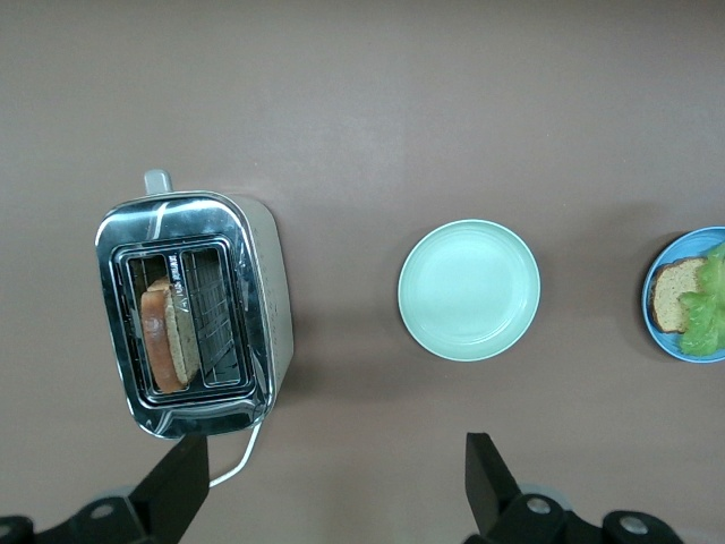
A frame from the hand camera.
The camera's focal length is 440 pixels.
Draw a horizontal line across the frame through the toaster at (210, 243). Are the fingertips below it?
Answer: Yes.
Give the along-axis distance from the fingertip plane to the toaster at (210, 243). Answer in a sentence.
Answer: Counting only the direction the gripper points, the toaster at (210, 243) is ahead of the jaw tips by 26.2 cm.
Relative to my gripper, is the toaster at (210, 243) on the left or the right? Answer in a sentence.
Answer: The side of the gripper that the toaster at (210, 243) is on is the left.
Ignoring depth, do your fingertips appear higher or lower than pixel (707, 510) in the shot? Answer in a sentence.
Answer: The fingertips are higher in the shot.
